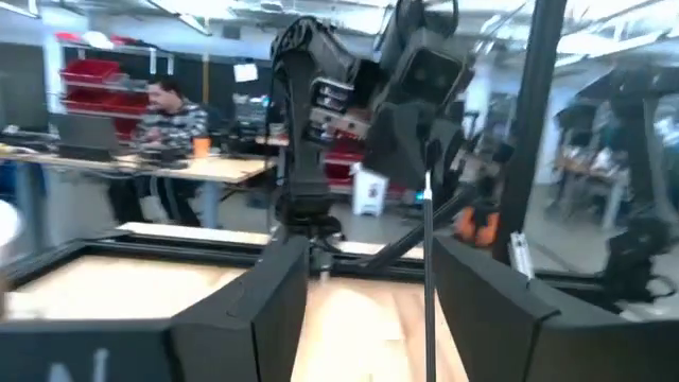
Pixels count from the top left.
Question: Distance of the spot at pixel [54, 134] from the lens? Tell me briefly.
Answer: The distance from the camera to the spot at pixel [54, 134] is 189 cm.

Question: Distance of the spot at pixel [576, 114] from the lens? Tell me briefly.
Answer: The distance from the camera to the spot at pixel [576, 114] is 387 cm.

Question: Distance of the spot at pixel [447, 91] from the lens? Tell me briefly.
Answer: The distance from the camera to the spot at pixel [447, 91] is 29 cm.

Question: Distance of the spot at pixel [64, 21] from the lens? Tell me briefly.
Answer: The distance from the camera to the spot at pixel [64, 21] is 397 cm.

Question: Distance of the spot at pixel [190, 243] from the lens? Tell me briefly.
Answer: The distance from the camera to the spot at pixel [190, 243] is 64 cm.

